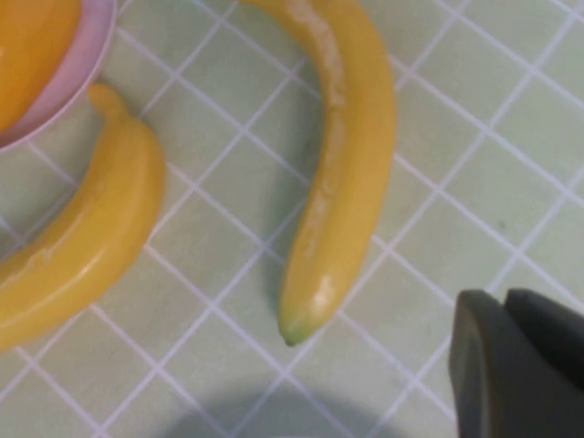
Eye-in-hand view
### Which of the two, pixel (128,55) or pixel (85,289), is further from the camera?
Pixel (128,55)

### How far off is pixel (478,397) from whoever took this picture (m)? No need to be exact.
Around 0.08 m

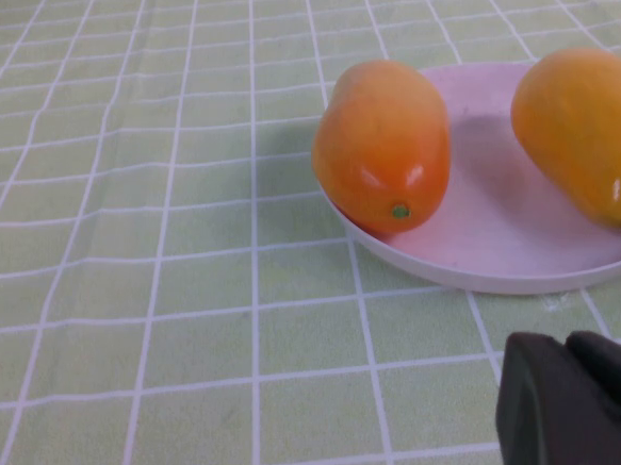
### Which of the two, pixel (356,368) or pixel (552,381), is further from the camera?
Pixel (356,368)

### How far off is pixel (82,146) from whoever took this picture (m)? No need to be exact.
Around 0.41 m

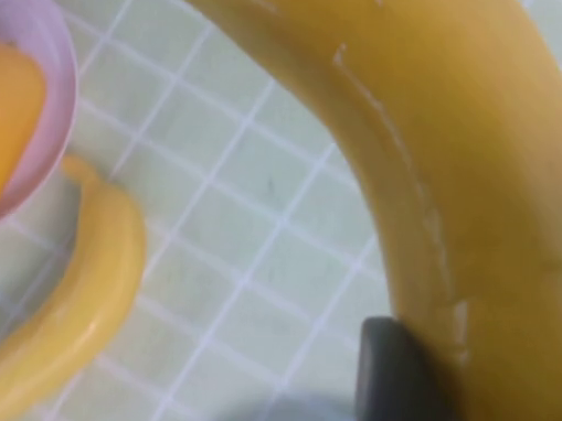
### Which of the two, pixel (432,414) or pixel (65,381), is further from the camera?
Pixel (65,381)

### How far off is pixel (73,235) from whoever took this picture (m)? No need to be exact.
Around 0.37 m

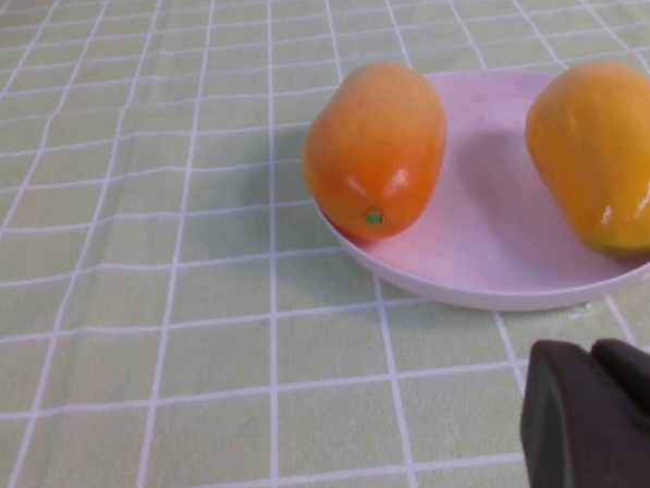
### How far off is pixel (514,390) from whoever took this picture (m)? No need to be exact.
Around 0.25 m

